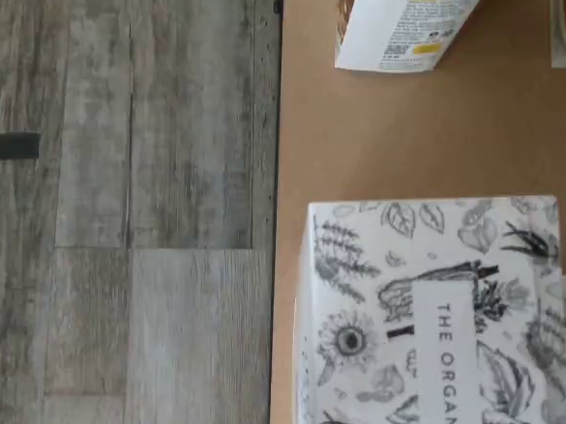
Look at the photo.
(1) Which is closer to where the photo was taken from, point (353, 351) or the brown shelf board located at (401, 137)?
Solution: point (353, 351)
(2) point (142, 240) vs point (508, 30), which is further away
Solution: point (142, 240)
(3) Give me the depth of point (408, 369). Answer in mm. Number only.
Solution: 140
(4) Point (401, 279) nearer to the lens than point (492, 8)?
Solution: Yes.
